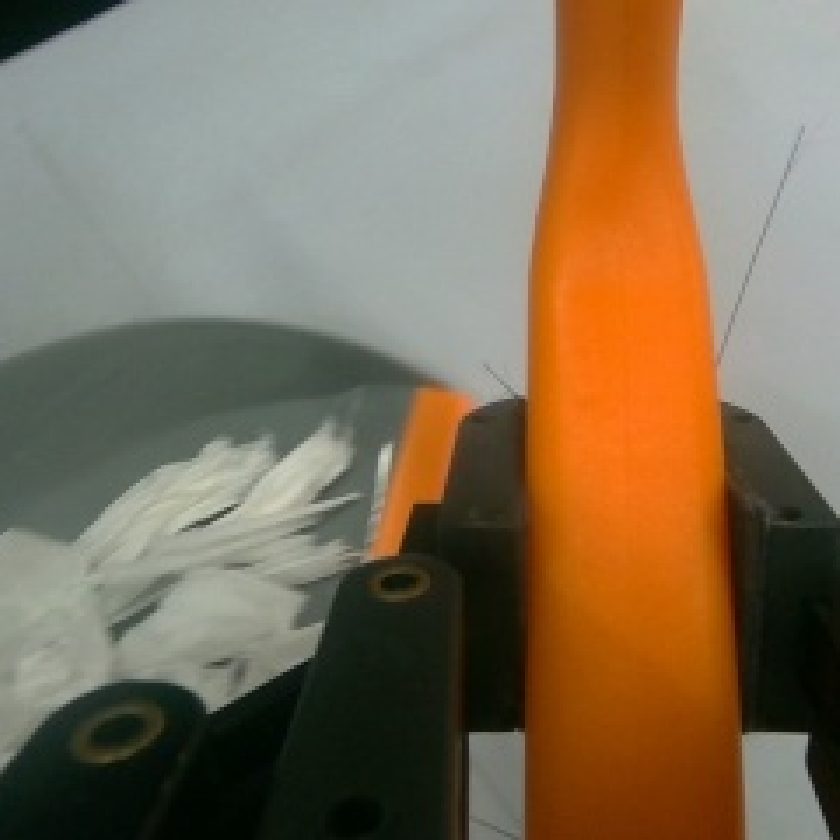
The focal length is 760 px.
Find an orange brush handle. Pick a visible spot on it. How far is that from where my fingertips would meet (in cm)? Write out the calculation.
Where the fingertips would meet: at (597, 478), depth: about 11.2 cm
Orange brush handle: at (635, 684), depth: about 7.8 cm
Forward = object depth - fingertip depth = 7.8 - 11.2 = -3.4 cm
Right of the fingertips: about 0.1 cm
Down from the fingertips: about 1.9 cm
Straight-line distance = sqrt(forward^2 + right^2 + down^2) = sqrt((-3.4)^2 + 0.1^2 + 1.9^2) = 3.9 cm
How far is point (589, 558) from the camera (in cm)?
8.3
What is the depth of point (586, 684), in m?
0.078
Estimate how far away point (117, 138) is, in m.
0.319
